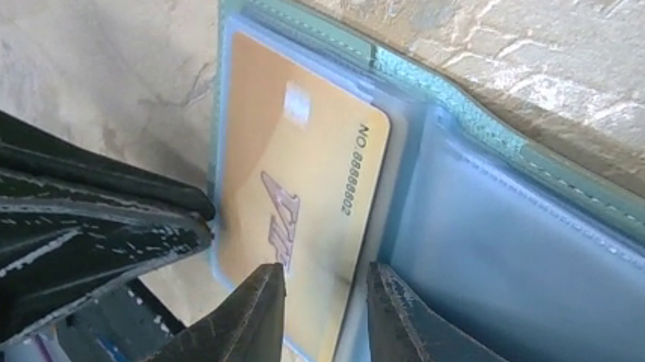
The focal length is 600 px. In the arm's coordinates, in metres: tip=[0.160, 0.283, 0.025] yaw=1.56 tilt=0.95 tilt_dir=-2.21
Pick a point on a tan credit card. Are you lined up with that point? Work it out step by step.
Tan credit card: pixel (305, 141)
Spot straight below the gripper: (342, 270)
Error right in the image ≈ -0.010 m
Error up in the image ≈ 0.033 m
Image right, in the arm's axes = (cos(yaw), sin(yaw)) = (cos(1.56), sin(1.56)) = (0.011, 1.000)
Image up, in the arm's axes = (-sin(yaw), cos(yaw)) = (-1.000, 0.011)
Move = error right · image right + error up · image up = -0.010 · (0.011, 1.000) + 0.033 · (-1.000, 0.011) = (-0.033, -0.010) m
New position = tip + move = (0.160, 0.283) + (-0.033, -0.010) = (0.127, 0.273) m
Distance to move = √((-0.033)² + (-0.010)²) = 0.034 m
Lined up (within 0.02 m)? 0.034 ≥ 0.02, so no
